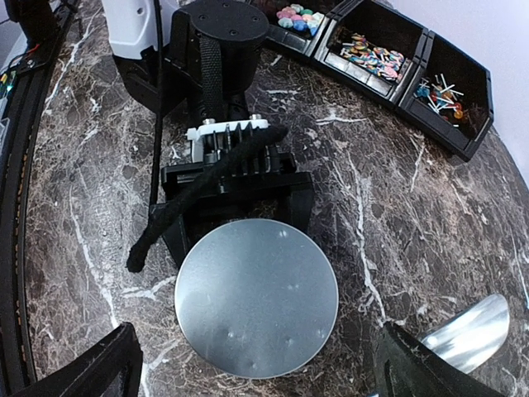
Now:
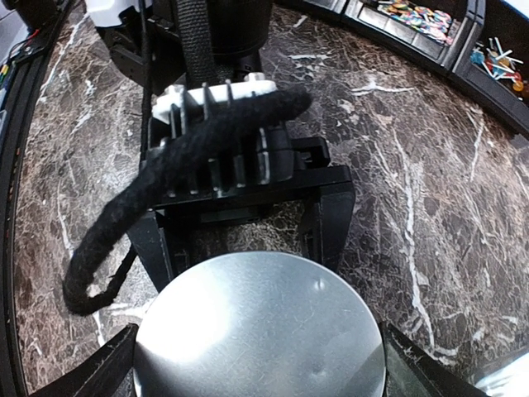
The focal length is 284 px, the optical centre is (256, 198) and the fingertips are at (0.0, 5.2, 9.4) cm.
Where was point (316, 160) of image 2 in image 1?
[287, 168]
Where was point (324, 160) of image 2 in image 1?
[292, 168]
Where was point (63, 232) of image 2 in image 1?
[76, 230]
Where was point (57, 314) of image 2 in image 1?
[70, 301]
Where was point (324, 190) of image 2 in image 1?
[293, 188]
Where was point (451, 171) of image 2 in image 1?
[394, 184]
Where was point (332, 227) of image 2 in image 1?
[299, 213]
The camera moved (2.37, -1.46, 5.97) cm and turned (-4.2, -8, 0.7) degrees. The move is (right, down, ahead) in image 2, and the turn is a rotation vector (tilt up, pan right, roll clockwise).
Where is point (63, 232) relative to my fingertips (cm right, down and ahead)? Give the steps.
Same point in image 1: (76, 230)
Lens distortion: too large to triangulate
Estimated depth ≈ 20.1 cm
Right of the camera ≈ -16.4 cm
Down from the camera ≈ 2.9 cm
From the fingertips = (right, down, depth) − fingertips = (-16.4, 2.9, 20.1) − (0.0, 5.2, 9.4) = (-16.4, -2.3, 10.7) cm
Between the fingers? no
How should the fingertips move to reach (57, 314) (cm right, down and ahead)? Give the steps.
Same point in image 1: (70, 301)
Lens distortion: too large to triangulate
Estimated depth ≈ 17.6 cm
Right of the camera ≈ -16.0 cm
Down from the camera ≈ 9.3 cm
From the fingertips = (right, down, depth) − fingertips = (-16.0, 9.3, 17.6) − (0.0, 5.2, 9.4) = (-16.0, 4.1, 8.2) cm
Between the fingers? no
